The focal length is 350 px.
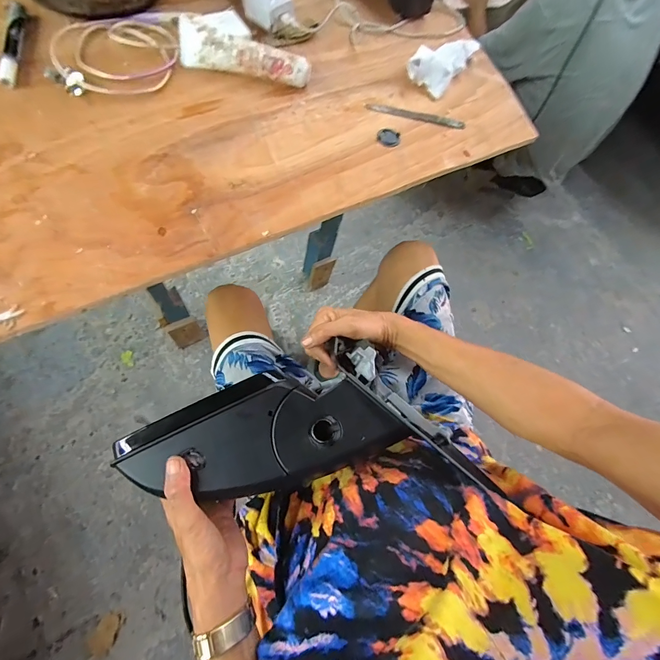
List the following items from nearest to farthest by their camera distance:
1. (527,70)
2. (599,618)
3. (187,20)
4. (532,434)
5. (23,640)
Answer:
1. (599,618)
2. (532,434)
3. (187,20)
4. (23,640)
5. (527,70)

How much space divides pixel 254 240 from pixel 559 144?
1.257 metres

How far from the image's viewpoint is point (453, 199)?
1538 millimetres

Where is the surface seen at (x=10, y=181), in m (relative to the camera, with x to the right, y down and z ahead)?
(-0.335, -0.155, 0.363)

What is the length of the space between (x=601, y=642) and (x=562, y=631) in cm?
2.0

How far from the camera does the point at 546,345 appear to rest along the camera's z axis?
131.0 centimetres

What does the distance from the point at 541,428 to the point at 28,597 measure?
1.144 meters

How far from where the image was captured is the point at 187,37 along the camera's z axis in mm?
439

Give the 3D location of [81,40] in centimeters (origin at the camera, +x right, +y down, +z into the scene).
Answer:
(-31.0, -36.1, 43.3)

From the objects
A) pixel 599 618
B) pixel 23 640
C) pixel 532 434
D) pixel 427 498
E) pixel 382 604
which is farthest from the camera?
pixel 23 640

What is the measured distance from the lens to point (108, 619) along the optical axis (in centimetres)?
82.0

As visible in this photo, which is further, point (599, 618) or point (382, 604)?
point (382, 604)

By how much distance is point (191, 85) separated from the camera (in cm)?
44.2

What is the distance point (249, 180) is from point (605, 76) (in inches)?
45.30

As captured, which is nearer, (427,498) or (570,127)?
(427,498)

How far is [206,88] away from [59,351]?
2.965 ft

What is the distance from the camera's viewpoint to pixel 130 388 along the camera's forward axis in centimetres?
99.1

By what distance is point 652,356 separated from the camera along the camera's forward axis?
1395 mm

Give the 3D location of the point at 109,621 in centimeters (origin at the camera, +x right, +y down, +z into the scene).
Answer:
(-52.1, 68.9, 81.9)

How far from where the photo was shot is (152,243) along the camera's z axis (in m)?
0.363

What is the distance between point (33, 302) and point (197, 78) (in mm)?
341

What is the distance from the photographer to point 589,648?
17.3cm

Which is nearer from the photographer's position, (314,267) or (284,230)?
(284,230)
